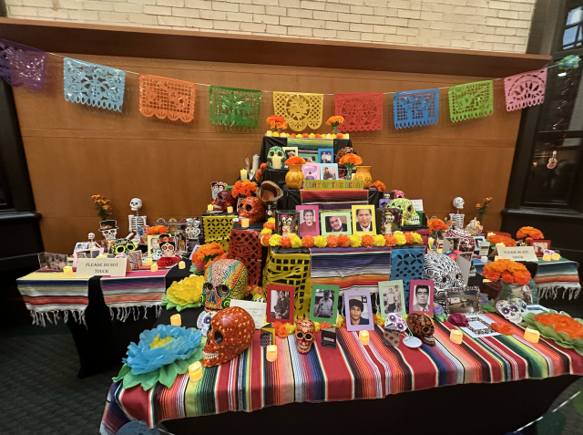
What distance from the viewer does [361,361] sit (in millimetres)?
1513

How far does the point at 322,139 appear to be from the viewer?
3.02 metres

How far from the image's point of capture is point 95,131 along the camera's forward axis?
3.24 meters

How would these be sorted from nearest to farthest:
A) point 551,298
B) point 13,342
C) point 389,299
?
point 389,299
point 13,342
point 551,298

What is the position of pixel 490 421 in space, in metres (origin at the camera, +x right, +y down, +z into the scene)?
(1.31, 1.35, 1.65)

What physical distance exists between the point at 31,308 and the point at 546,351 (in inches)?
160

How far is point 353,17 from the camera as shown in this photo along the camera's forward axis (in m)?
3.35

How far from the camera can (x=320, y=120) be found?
11.3 feet

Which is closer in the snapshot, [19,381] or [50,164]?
[19,381]

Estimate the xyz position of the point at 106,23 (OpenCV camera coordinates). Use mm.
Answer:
(-2251, -2356, 3037)

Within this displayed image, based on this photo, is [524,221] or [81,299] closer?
[81,299]

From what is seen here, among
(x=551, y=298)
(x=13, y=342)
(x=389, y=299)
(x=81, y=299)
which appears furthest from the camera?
(x=551, y=298)

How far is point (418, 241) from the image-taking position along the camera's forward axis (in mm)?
2059

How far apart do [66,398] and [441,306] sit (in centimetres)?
328

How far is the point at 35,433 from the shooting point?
1.89 metres

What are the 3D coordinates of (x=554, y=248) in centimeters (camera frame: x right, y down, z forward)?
(390, 46, 371)

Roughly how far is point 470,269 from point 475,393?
3.74 ft

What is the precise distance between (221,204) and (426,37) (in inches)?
144

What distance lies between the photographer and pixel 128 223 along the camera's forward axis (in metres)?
3.59

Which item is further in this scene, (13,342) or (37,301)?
(13,342)

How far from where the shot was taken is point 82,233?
11.5ft

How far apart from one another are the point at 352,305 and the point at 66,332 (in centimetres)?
349

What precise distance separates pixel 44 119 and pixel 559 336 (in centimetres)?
547
